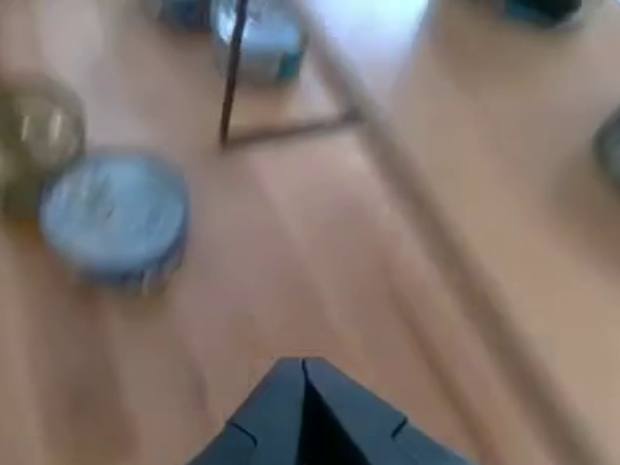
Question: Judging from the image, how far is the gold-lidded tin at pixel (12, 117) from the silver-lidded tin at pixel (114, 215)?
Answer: 0.095 meters.

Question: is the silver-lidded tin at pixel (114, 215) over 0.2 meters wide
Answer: No.

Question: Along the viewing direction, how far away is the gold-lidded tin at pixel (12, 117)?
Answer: 0.319 meters.

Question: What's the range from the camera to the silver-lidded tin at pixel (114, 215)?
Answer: 0.301 meters.

